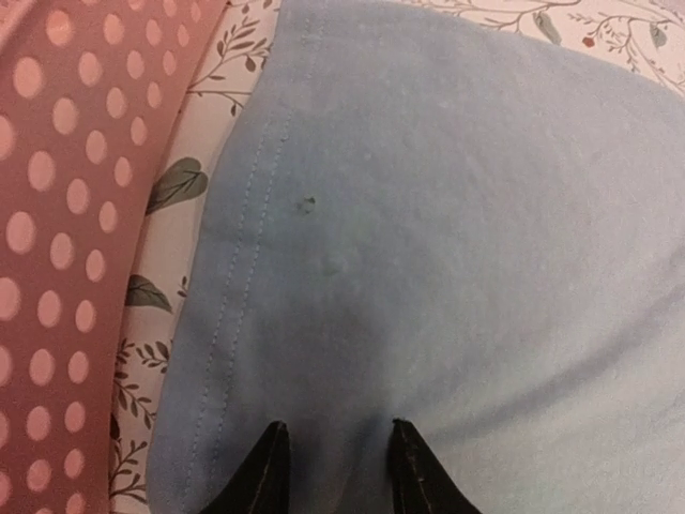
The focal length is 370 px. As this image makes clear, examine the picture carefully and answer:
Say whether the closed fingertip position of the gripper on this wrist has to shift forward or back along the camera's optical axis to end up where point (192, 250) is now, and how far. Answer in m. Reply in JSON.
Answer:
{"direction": "forward", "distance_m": 0.020}

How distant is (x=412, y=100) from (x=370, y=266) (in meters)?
0.06

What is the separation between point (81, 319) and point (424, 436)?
0.10 metres

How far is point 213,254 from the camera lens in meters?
0.11

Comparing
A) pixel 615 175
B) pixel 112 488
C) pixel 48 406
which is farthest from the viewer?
pixel 615 175

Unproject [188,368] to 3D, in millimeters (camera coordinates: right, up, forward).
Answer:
(-46, -35, 101)

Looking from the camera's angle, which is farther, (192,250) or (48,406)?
(192,250)

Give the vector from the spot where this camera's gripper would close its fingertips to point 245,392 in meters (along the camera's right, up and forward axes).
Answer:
(-0.027, 0.011, 0.004)

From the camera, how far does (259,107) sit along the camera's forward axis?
12.5 cm

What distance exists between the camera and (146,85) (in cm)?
9.9

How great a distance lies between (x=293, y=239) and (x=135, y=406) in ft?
0.25

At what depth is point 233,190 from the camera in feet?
0.38

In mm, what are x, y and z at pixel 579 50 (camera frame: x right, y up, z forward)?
(117, 98, 132)

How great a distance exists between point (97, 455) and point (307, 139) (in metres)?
0.13

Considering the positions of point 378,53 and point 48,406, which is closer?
point 48,406

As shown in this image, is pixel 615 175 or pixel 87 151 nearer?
pixel 87 151

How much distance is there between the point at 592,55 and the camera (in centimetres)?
13.2

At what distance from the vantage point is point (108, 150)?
0.09m

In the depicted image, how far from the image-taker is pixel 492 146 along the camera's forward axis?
0.383 ft

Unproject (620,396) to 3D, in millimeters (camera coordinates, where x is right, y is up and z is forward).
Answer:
(95, -49, 91)

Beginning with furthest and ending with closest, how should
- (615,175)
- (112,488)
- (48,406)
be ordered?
(615,175) > (112,488) > (48,406)

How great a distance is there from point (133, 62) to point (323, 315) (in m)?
0.10

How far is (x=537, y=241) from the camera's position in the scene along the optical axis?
0.11 meters

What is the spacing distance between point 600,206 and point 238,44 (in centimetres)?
16.1

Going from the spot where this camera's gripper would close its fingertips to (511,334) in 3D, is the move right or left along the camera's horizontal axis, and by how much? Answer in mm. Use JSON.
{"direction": "right", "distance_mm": 51}

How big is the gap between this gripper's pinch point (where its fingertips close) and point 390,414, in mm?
15

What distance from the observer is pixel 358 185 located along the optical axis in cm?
11.5
